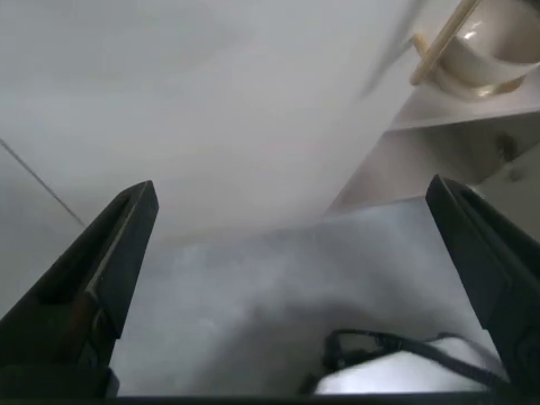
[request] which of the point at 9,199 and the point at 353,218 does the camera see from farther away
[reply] The point at 353,218 is farther.
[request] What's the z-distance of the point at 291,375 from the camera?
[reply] Its depth is about 28.3 inches.
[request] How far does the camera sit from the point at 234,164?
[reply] Close to 17.1 inches.
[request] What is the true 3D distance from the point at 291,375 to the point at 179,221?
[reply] Roughly 15.6 inches.
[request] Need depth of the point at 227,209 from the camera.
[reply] Its depth is about 22.3 inches.
